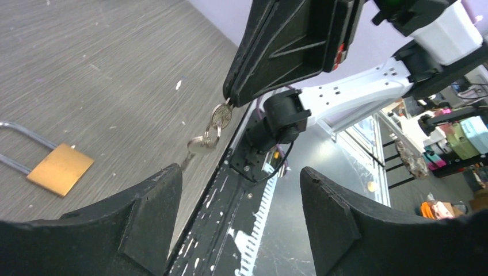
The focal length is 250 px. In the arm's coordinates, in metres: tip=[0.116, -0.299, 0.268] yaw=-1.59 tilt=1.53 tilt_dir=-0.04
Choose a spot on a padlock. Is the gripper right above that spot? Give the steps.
Padlock: at (65, 165)
Where the gripper would land: (125, 252)
Offset right in the image ≈ -0.102 m
Offset up in the image ≈ 0.081 m
Image right, in the arm's axes = (cos(yaw), sin(yaw)) = (cos(-1.59), sin(-1.59)) = (-0.019, -1.000)
Image up, in the arm's axes = (-sin(yaw), cos(yaw)) = (1.000, -0.019)
Move = offset right × image right + offset up × image up = -0.102 × (-0.019, -1.000) + 0.081 × (1.000, -0.019) = (0.083, 0.100) m
Goal = tip + move = (0.116, -0.299) + (0.083, 0.100) = (0.199, -0.199) m
Length of the move = √(0.083² + 0.100²) = 0.130 m
Lined up (within 0.02 m)? 0.130 ≥ 0.02, so no
